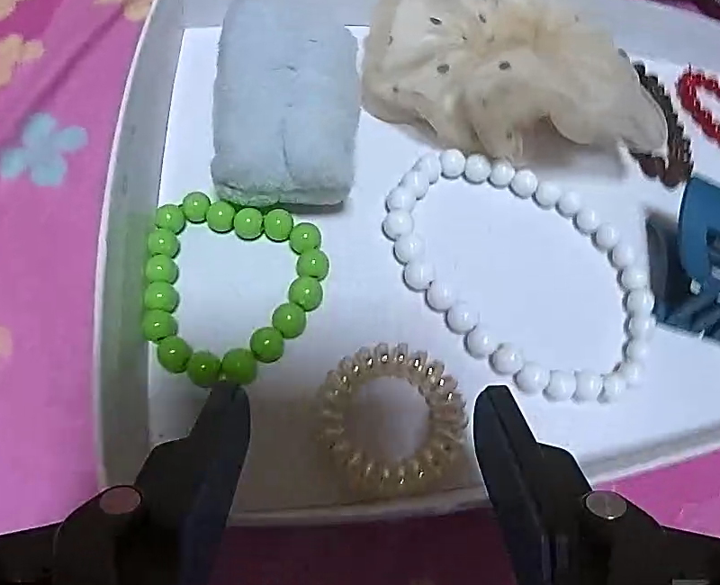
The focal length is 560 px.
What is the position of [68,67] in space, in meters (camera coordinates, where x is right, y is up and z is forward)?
(-0.123, 0.093, 0.196)

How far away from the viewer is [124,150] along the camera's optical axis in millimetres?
145

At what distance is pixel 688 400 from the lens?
0.163 m

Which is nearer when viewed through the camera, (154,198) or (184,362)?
(184,362)

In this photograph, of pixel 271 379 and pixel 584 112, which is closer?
pixel 271 379

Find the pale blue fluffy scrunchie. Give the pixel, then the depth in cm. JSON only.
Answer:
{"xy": [283, 128], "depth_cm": 14.8}

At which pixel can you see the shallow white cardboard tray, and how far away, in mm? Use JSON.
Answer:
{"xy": [124, 253], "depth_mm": 139}

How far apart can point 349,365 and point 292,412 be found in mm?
21

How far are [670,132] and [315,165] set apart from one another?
17.4 cm

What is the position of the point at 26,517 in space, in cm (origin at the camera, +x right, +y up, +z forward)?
(-8.9, -6.1, 12.1)

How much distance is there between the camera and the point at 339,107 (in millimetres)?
156

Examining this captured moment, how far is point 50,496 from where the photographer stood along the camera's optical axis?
0.125 m

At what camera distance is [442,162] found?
0.190 metres

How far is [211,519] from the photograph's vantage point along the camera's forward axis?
83mm

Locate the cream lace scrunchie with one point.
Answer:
(500,76)

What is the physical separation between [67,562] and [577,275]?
0.557ft

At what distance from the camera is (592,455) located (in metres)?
0.150

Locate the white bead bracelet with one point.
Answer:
(518,274)

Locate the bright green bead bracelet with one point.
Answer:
(234, 299)

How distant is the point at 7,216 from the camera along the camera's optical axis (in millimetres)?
161

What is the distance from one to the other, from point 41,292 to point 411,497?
12.3cm

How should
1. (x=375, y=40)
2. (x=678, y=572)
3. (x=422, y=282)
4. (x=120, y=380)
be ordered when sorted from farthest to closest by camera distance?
(x=375, y=40), (x=422, y=282), (x=120, y=380), (x=678, y=572)
